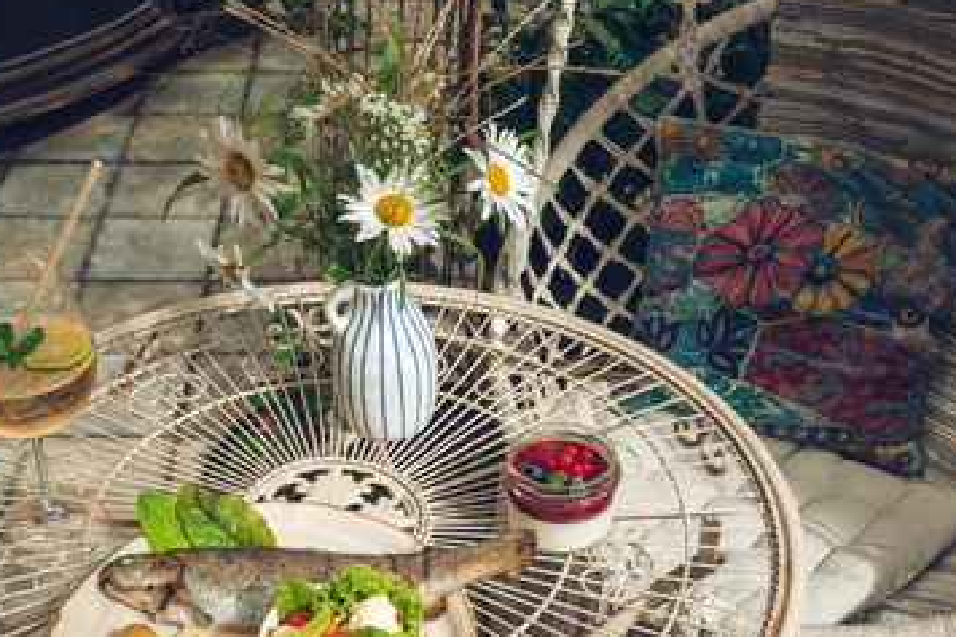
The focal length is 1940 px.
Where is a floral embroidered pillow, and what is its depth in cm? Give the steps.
Location: (806, 280)
Edge pixels: (661, 149), (925, 391)
Apparent size = sqrt((925 - 661)^2 + (391 - 149)^2) = 358 px
Physical size ≈ 32.0 cm
Depth = focal length * physical size / apparent size = 1940 * 32.0 / 358 = 173.4 cm
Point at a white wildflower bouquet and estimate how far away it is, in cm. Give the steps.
Location: (363, 167)
Edge pixels: (178, 189), (533, 162)
Apparent size = sqrt((533 - 178)^2 + (189 - 162)^2) = 356 px
Physical size ≈ 25.7 cm
Depth = focal length * physical size / apparent size = 1940 * 25.7 / 356 = 140.1 cm
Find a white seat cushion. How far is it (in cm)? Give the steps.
Location: (863, 528)
Edge pixels: (763, 442), (933, 557)
Apparent size = sqrt((933 - 763)^2 + (557 - 442)^2) = 205 px
Physical size ≈ 17.6 cm
Depth = focal length * physical size / apparent size = 1940 * 17.6 / 205 = 166.6 cm
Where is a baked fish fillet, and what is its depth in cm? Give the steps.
Location: (256, 573)
Edge pixels: (111, 595), (530, 557)
Apparent size = sqrt((530 - 111)^2 + (595 - 557)^2) = 421 px
Physical size ≈ 29.4 cm
Depth = focal length * physical size / apparent size = 1940 * 29.4 / 421 = 135.5 cm
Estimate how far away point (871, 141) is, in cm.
169.5
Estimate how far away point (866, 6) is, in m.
1.65
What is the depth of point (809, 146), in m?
1.70
